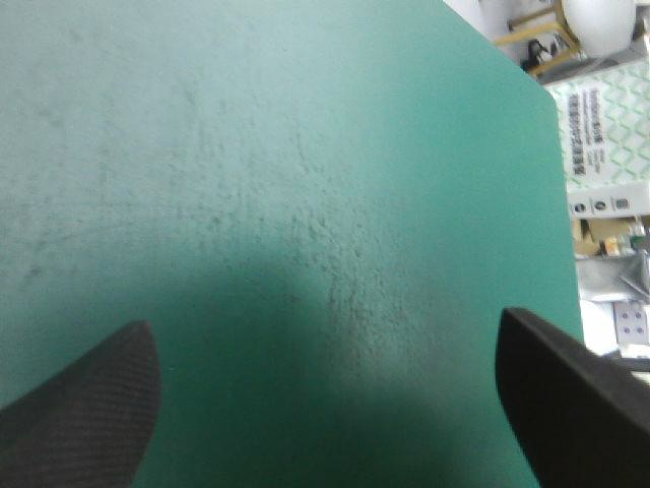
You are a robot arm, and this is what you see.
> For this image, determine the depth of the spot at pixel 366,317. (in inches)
16.8in
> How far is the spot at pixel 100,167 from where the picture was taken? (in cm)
27.7cm
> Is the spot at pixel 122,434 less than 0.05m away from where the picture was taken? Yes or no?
no
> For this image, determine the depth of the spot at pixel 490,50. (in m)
0.731m
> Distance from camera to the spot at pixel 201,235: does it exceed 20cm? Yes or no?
yes
